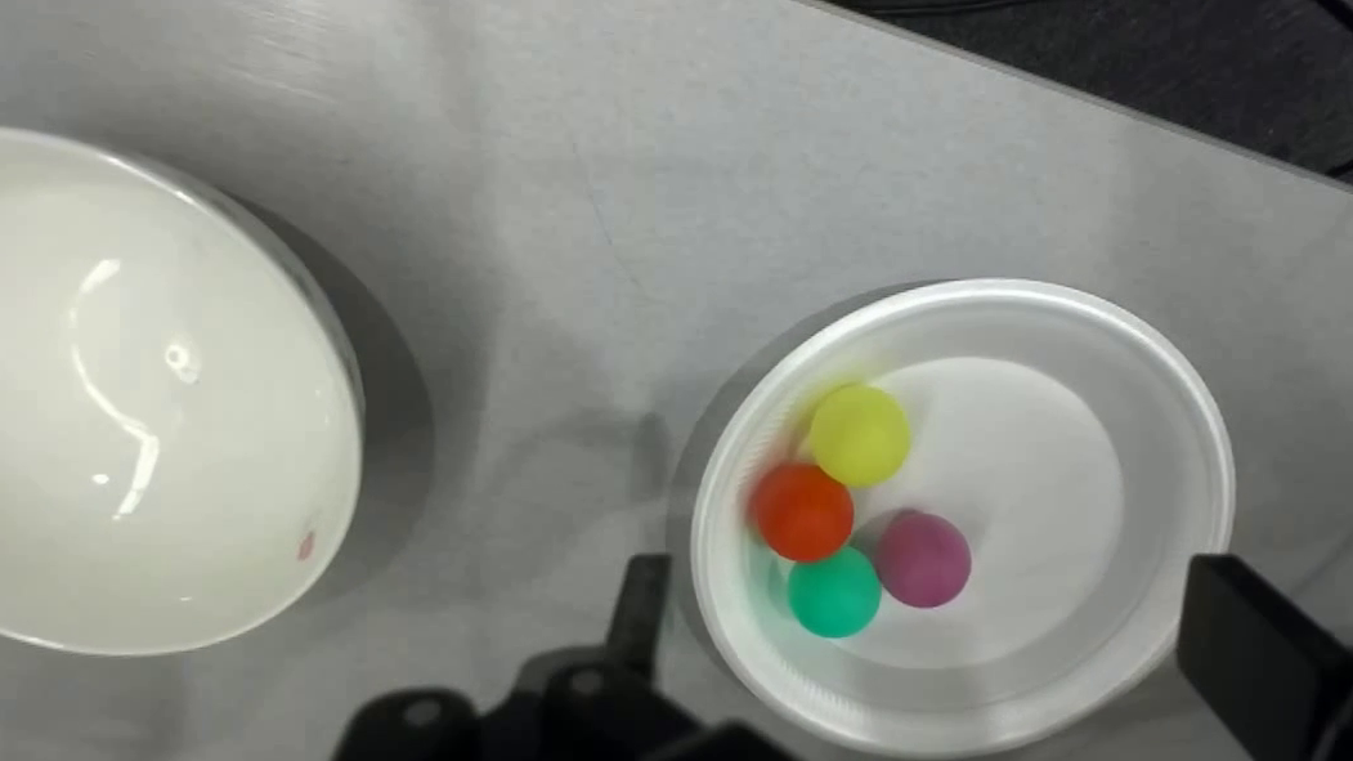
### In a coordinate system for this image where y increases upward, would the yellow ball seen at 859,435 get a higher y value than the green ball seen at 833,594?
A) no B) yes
B

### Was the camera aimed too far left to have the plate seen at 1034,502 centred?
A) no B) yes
B

